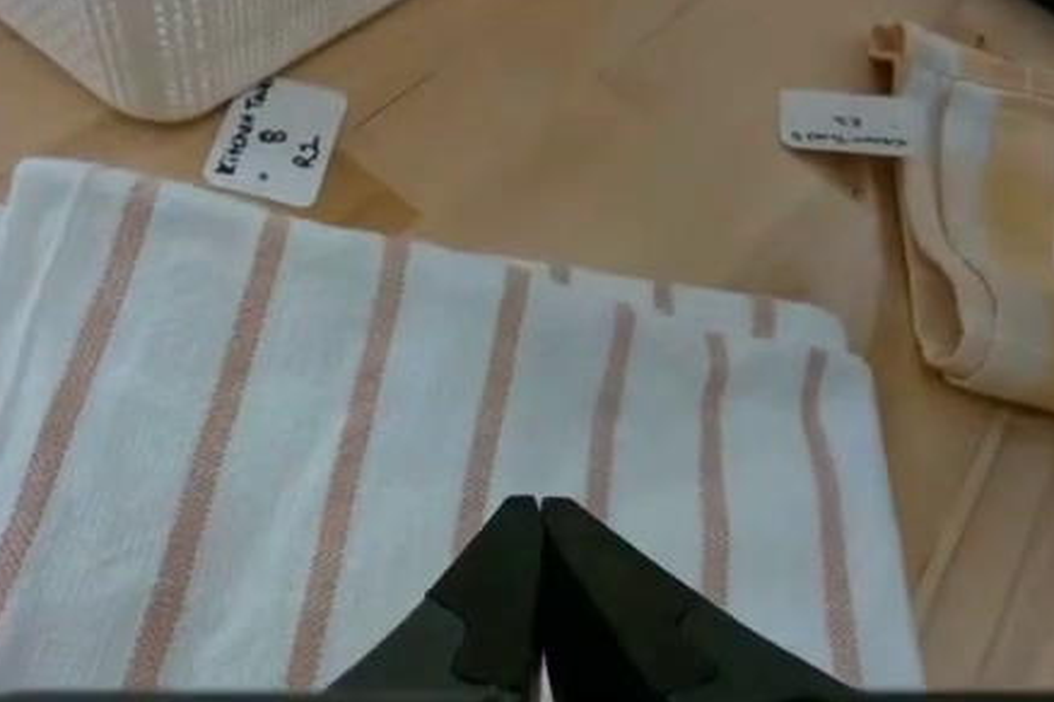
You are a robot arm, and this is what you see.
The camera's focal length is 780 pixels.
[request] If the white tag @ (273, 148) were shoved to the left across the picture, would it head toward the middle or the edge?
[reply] the edge
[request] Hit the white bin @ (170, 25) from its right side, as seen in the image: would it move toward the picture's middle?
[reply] no
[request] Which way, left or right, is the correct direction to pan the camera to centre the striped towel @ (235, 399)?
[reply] left
